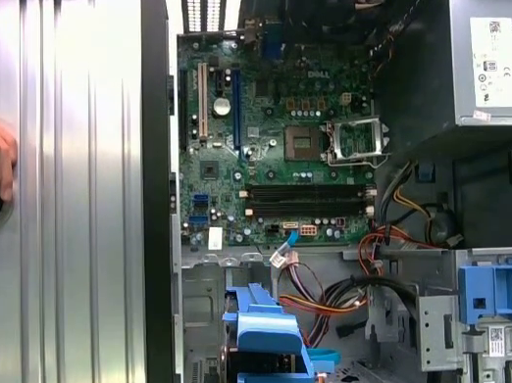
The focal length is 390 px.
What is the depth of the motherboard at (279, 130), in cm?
45.5
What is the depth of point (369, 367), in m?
0.455
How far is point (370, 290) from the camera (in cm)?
41.3
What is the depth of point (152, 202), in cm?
28.7
